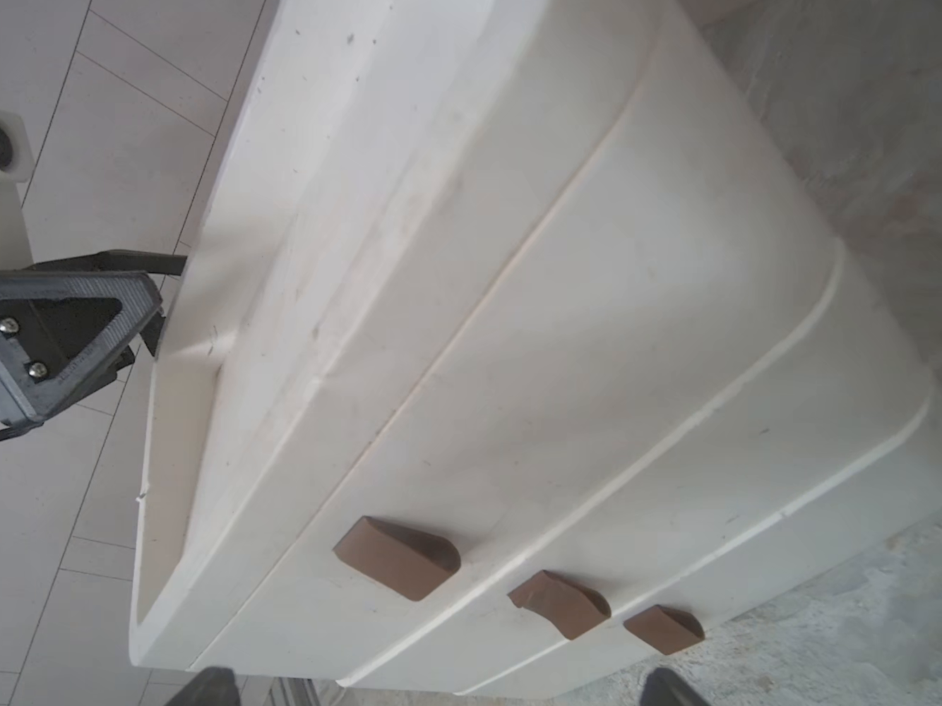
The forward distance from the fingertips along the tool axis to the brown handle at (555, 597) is 2.8 inches.
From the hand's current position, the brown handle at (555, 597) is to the right.
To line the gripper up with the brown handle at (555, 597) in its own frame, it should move 1.8 inches right and 2.0 inches down.
